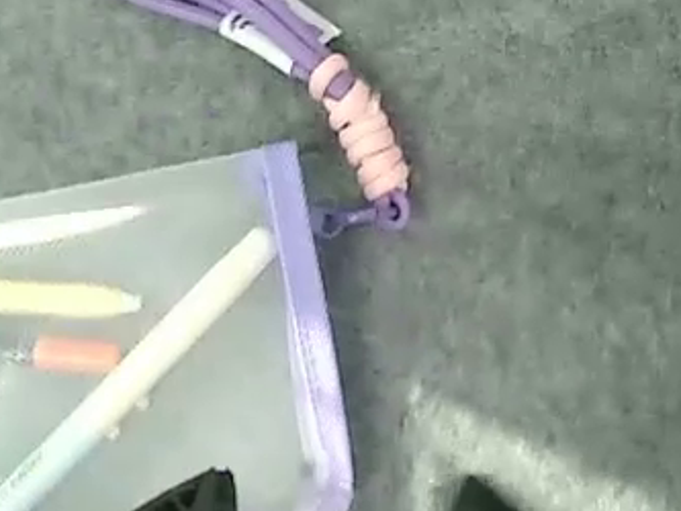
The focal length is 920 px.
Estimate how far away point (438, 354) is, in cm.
29.5
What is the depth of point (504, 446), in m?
0.294
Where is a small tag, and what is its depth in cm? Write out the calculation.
Position in the image: (236, 25)
Edges: (222, 18), (293, 66)
Size in pixels = √((293 − 222)² + (66 − 18)²) = 86 px
Real size ≈ 2.8 cm
Depth = focal length × real size ÷ size in pixels = 920 × 2.8 ÷ 86 = 30.0 cm
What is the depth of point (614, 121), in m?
0.298
